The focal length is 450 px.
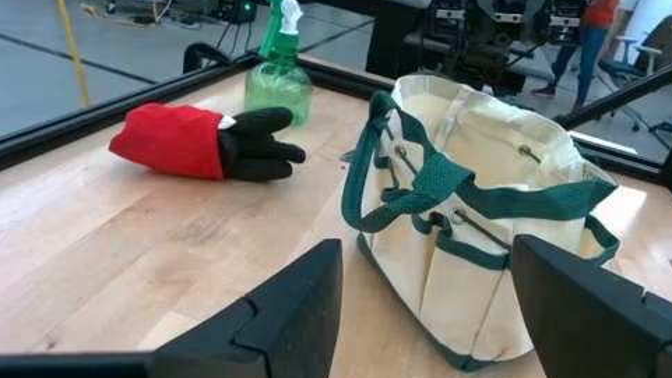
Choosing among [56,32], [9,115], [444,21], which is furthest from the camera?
[56,32]

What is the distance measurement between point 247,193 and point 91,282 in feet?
0.523

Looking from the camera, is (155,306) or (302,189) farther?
(302,189)

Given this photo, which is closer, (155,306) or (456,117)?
(155,306)

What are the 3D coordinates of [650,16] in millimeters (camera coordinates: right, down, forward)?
(3256, -1797, 4283)

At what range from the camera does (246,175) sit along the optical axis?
448 millimetres

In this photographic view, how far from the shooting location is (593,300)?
2.73 inches

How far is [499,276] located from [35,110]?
8.896ft

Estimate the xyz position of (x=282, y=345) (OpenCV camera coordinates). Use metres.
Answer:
(-0.007, 0.022, 0.066)

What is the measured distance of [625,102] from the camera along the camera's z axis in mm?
643

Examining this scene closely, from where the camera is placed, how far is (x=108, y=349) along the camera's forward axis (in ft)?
0.898

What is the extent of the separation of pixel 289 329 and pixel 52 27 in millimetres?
4335

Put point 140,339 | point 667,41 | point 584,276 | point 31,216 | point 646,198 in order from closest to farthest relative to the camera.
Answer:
1. point 584,276
2. point 140,339
3. point 31,216
4. point 646,198
5. point 667,41

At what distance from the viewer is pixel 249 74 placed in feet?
1.928

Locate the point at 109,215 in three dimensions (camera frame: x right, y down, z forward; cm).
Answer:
(-17.8, 2.1, 37.8)

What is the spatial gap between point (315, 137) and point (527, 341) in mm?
377

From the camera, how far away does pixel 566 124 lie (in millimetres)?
687

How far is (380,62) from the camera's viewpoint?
3.577 feet

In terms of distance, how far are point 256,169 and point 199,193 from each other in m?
0.056

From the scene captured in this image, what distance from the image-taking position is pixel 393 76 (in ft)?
3.585

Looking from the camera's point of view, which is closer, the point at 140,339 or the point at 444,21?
the point at 140,339

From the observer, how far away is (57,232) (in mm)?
352

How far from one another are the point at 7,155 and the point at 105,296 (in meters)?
0.192
